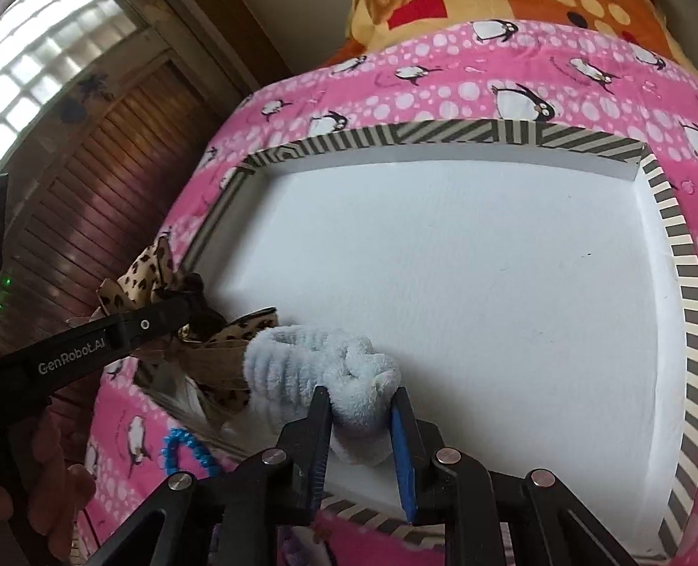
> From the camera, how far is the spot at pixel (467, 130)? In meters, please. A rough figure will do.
0.17 metres
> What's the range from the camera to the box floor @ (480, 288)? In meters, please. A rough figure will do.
0.14 metres
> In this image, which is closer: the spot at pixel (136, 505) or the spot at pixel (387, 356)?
The spot at pixel (387, 356)
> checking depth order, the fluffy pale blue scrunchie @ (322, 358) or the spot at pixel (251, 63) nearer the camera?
The fluffy pale blue scrunchie @ (322, 358)
